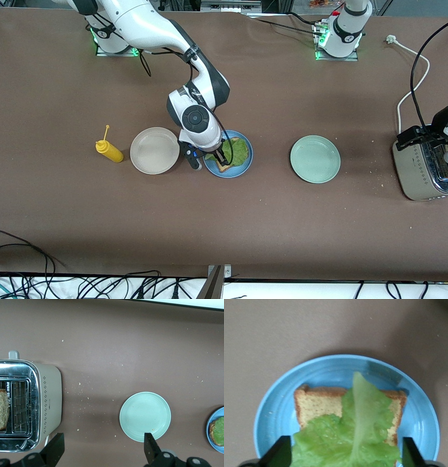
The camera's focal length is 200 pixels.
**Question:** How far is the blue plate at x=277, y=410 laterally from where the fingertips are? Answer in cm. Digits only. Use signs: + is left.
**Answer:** 7.9

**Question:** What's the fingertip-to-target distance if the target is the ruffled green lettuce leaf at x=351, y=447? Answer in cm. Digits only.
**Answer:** 1.3

